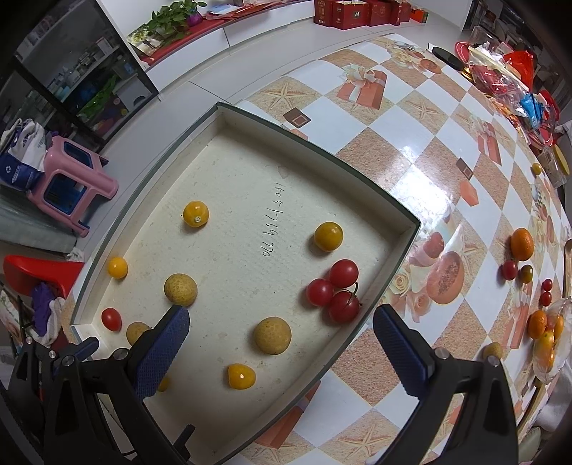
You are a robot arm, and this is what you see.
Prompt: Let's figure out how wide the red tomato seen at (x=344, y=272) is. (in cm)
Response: The red tomato seen at (x=344, y=272): about 2.1 cm.

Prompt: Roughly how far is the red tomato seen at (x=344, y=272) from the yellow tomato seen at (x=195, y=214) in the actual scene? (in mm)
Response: Just about 123 mm.

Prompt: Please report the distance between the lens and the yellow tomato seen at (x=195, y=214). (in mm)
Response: I'd say 168 mm.

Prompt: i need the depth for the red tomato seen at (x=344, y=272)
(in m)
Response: The red tomato seen at (x=344, y=272) sits about 0.150 m away.

